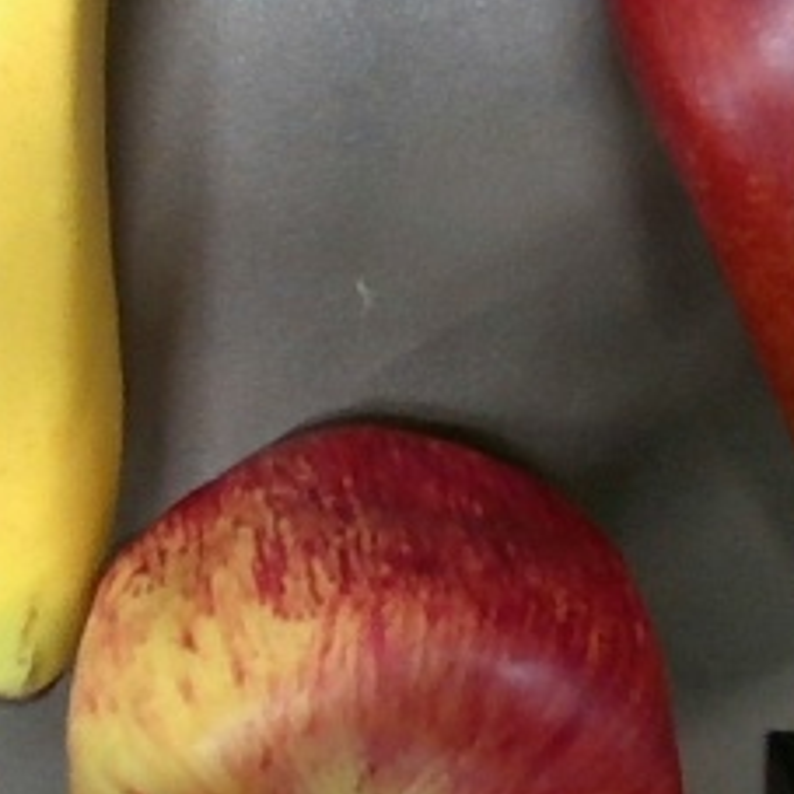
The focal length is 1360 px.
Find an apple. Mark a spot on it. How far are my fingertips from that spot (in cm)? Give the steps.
Where the fingertips would meet: at (380, 769), depth: about 16.4 cm
Apple: at (383, 764), depth: about 12.9 cm
Forward = object depth - fingertip depth = 12.9 - 16.4 = -3.5 cm
Right of the fingertips: about 0.2 cm
Down from the fingertips: about -1.4 cm
Straight-line distance = sqrt(forward^2 + right^2 + down^2) = sqrt((-3.5)^2 + 0.2^2 + (-1.4)^2) = 3.8 cm
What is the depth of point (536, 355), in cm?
17.8
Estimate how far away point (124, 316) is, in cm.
17.5
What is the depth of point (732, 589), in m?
0.186
